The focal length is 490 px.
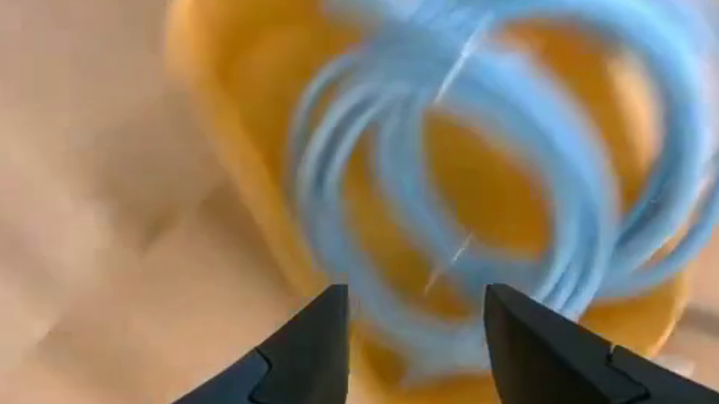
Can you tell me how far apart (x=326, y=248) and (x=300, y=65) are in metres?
0.08

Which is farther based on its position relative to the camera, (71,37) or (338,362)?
(71,37)

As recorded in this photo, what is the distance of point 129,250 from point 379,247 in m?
0.11

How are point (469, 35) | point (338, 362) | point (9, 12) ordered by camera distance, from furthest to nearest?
1. point (9, 12)
2. point (469, 35)
3. point (338, 362)

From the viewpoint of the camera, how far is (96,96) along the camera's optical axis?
21.2cm

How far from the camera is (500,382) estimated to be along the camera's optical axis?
0.333 ft

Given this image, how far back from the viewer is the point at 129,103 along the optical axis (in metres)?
0.22

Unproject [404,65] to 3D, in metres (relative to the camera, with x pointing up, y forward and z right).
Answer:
(0.050, 0.184, 0.017)

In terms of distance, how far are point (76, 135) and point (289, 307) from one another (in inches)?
4.67

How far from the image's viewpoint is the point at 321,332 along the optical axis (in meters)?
0.08

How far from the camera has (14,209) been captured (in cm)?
20.5

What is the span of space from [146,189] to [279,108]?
0.07m

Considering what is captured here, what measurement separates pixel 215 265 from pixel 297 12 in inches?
4.58

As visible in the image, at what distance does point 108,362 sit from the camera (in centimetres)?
21.7

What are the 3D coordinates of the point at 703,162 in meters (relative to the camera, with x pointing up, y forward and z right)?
(0.015, 0.179, 0.129)

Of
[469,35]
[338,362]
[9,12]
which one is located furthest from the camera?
[9,12]

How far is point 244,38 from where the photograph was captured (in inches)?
8.10

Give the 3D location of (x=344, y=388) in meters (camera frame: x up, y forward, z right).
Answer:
(-0.036, 0.093, -0.003)

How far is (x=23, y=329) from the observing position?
0.21 m

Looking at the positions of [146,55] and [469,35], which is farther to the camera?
[146,55]

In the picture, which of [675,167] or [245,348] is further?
[245,348]

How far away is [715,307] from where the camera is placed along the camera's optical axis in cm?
32.1
